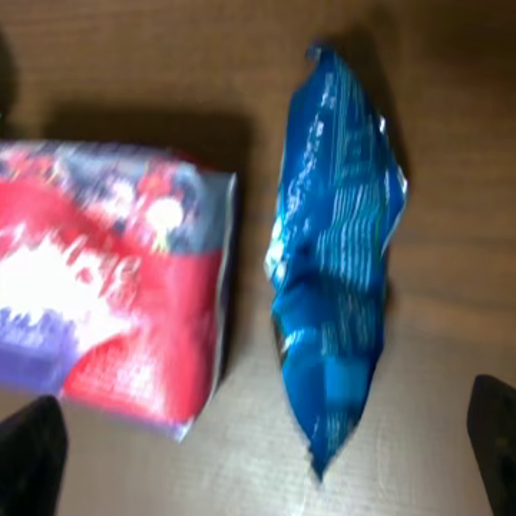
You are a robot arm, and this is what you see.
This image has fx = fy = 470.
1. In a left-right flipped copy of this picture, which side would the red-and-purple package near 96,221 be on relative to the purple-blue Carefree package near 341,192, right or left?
right
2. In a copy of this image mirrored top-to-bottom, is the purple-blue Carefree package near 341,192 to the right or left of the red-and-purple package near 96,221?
right
